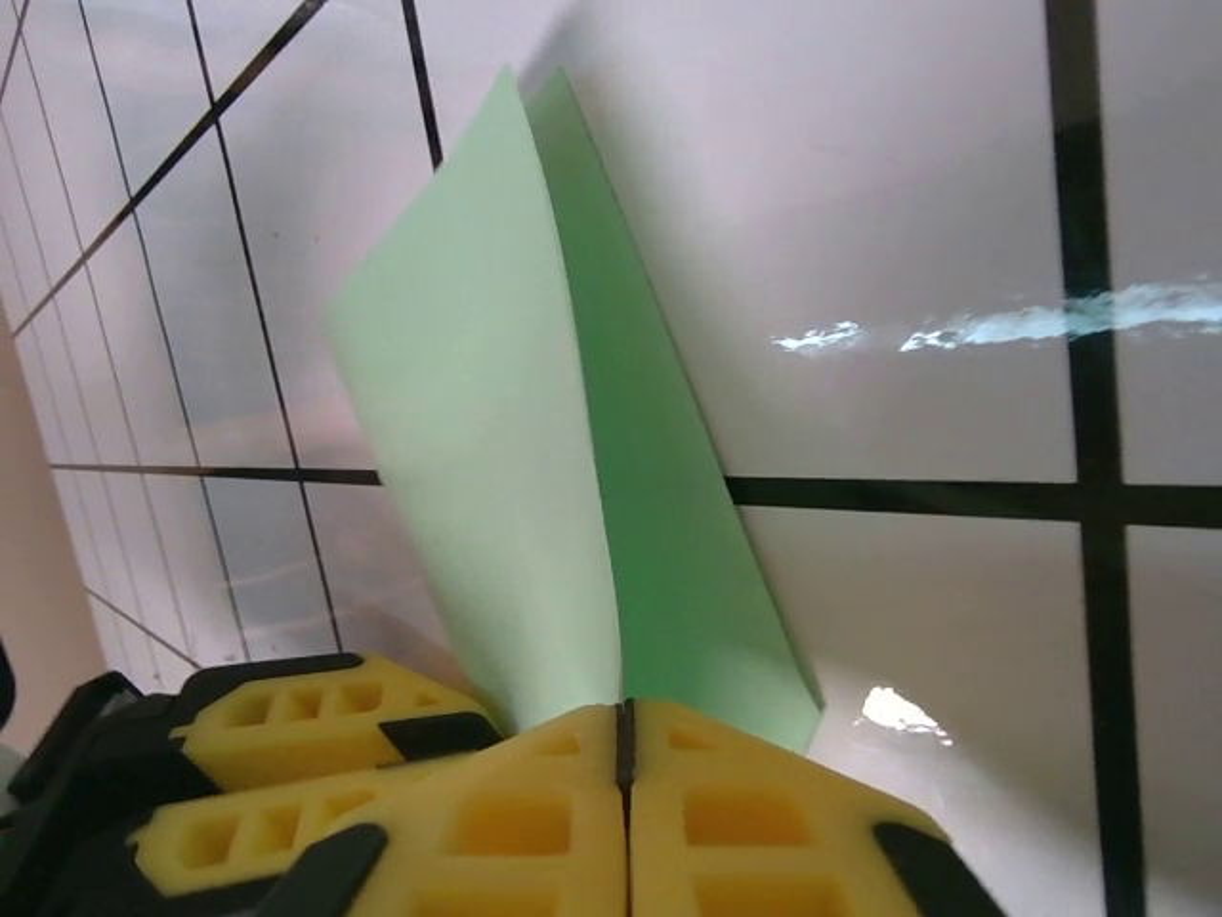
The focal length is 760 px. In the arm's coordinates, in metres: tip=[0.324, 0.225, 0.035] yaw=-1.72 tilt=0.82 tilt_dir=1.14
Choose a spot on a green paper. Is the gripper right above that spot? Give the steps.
Green paper: pixel (707, 648)
Spot straight below the gripper: (741, 674)
Gap right in the picture: about -0.006 m
Gap up in the picture: about 0.002 m
Picture right, in the arm's axes = (cos(yaw), sin(yaw)) = (cos(-1.72), sin(-1.72)) = (-0.149, -0.989)
Picture up, in the arm's axes = (-sin(yaw), cos(yaw)) = (0.989, -0.149)
Move = gap right * picture right + gap up * picture up = -0.006 * (-0.149, -0.989) + 0.002 * (0.989, -0.149) = (0.003, 0.006) m
New position = tip + move = (0.324, 0.225) + (0.003, 0.006) = (0.327, 0.231) m
Length of the move = sqrt(0.003^2 + 0.006^2) = 0.007 m
Lined up (within 0.02 m)? 0.007 < 0.02, so yes
